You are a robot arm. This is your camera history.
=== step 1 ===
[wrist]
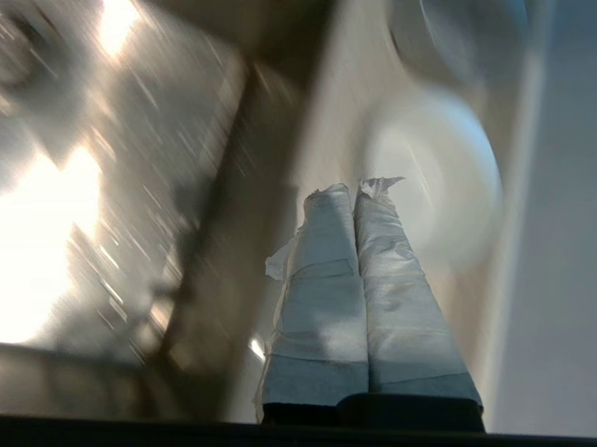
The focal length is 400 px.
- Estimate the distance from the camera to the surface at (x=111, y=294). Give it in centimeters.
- 42.0 centimetres or so.
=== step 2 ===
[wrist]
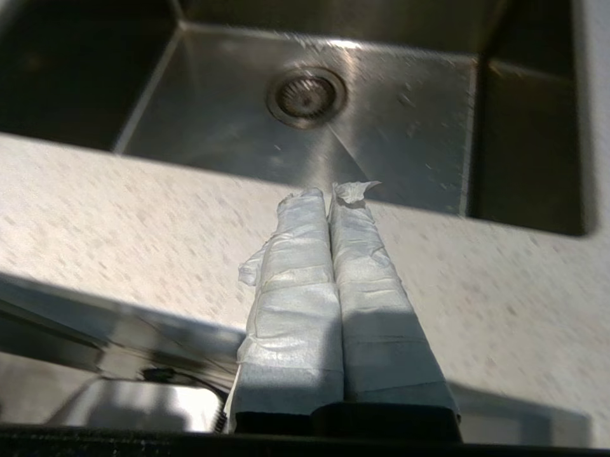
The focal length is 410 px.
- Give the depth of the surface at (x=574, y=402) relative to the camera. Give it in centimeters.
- Somewhere near 21.4 centimetres.
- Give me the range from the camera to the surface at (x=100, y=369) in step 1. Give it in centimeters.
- The camera is 40.7 centimetres from the surface at (x=100, y=369) in step 1.
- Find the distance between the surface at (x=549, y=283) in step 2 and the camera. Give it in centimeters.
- Depth: 24.1 centimetres.
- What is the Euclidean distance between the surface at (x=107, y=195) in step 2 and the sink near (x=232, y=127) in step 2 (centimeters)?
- That's roughly 33.1 centimetres.
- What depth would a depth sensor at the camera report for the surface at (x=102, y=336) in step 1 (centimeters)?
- Estimated at 41.2 centimetres.
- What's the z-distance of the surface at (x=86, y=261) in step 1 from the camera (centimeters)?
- That's 41.5 centimetres.
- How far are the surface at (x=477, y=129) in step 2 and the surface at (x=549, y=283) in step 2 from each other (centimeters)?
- Somewhere around 35.8 centimetres.
